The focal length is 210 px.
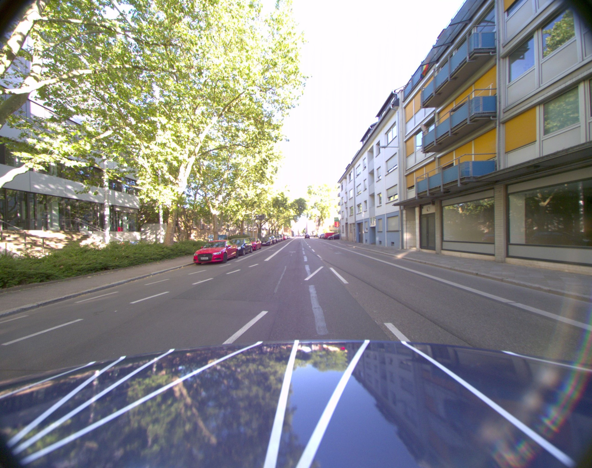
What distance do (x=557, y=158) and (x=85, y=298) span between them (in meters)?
15.0

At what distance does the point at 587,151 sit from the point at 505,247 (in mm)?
4481

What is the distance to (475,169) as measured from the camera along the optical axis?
9.02 metres

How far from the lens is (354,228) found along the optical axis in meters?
34.1

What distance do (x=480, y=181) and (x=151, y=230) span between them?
4381 cm

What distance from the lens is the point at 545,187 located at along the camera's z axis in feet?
24.3

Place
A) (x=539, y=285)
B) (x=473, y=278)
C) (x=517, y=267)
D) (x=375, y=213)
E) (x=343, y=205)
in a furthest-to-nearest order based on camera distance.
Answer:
(x=343, y=205), (x=375, y=213), (x=517, y=267), (x=473, y=278), (x=539, y=285)

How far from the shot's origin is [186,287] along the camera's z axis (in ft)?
24.0

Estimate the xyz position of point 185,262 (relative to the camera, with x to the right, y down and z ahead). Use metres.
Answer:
(-7.44, 1.72, 13.82)

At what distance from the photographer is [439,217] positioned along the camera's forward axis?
1291 cm

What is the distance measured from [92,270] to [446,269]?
1513cm

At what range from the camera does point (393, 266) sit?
409 inches

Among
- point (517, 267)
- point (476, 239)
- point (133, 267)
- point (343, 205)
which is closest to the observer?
point (517, 267)

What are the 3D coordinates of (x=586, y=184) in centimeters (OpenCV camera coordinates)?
(882, -157, 634)

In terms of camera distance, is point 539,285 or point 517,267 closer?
point 539,285

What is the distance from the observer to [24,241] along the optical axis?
478 inches

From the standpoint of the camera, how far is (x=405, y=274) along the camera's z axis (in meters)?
8.54

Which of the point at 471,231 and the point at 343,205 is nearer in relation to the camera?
the point at 471,231

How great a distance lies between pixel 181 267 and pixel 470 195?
52.3ft

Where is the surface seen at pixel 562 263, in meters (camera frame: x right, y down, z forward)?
(8.93, 0.91, 7.00)

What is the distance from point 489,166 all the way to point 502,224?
2534 mm

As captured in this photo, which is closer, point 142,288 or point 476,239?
point 142,288

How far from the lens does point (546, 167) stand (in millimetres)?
6659
